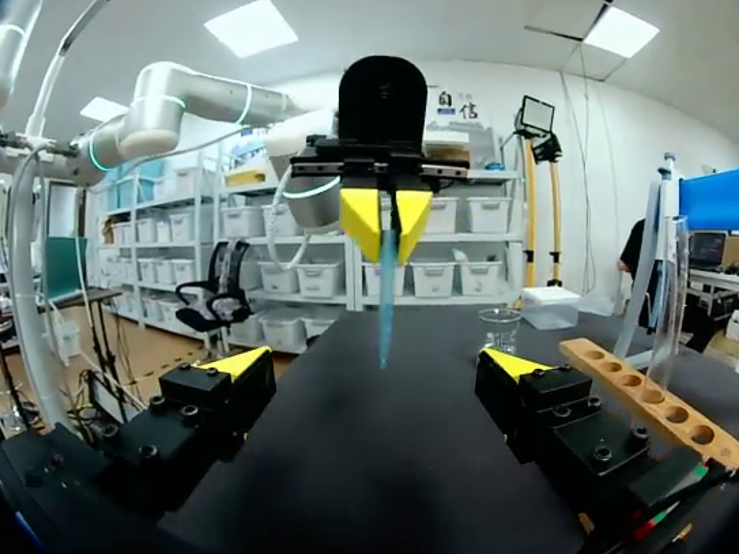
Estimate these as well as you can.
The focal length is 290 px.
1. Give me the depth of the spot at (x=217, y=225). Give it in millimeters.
2125
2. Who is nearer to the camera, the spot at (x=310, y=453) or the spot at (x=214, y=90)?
spot at (x=310, y=453)
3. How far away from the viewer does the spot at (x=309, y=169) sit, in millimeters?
198
